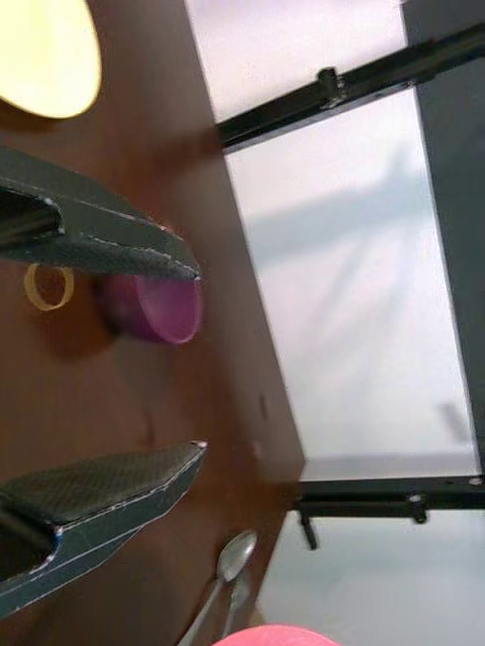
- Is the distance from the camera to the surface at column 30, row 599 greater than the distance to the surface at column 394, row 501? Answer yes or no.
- No
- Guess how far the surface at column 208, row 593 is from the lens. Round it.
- 16 inches
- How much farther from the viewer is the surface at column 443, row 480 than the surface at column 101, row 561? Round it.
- 27 inches
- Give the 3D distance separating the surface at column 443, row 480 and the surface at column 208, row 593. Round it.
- 21 inches
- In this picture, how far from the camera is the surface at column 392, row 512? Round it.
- 31 inches
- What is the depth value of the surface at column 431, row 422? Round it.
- 35 inches
